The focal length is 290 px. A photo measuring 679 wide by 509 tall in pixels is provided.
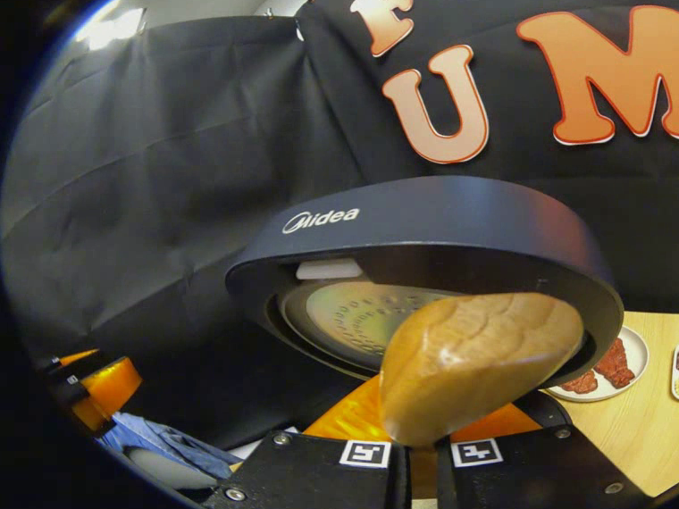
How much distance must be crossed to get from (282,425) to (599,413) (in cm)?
89.0

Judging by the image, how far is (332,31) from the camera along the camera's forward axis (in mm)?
608

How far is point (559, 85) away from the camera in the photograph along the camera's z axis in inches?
11.57

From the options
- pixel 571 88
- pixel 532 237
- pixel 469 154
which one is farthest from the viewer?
pixel 469 154

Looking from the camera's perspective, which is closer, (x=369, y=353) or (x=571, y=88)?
(x=369, y=353)

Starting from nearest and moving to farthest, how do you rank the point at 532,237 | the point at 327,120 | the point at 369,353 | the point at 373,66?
the point at 532,237 < the point at 369,353 < the point at 373,66 < the point at 327,120

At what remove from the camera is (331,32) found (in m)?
0.612

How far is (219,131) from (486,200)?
0.801 metres

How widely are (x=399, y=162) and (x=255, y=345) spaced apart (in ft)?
2.325

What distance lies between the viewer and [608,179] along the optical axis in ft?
1.010

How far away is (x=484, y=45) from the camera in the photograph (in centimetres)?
34.7

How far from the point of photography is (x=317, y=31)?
63.2 centimetres

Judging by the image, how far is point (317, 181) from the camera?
2.678ft

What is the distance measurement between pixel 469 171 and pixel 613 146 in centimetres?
30.6

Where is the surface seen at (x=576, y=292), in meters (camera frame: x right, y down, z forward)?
(0.064, 0.014, 0.058)

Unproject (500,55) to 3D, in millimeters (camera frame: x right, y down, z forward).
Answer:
(263, -417, 339)

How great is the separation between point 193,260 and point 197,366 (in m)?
0.335

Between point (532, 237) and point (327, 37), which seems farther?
point (327, 37)

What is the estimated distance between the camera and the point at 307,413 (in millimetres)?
857

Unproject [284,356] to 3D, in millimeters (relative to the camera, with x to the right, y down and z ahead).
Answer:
(-191, 364, 854)

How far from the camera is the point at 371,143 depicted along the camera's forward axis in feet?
2.318

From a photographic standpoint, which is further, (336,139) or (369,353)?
(336,139)

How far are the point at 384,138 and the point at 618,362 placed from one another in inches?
29.29
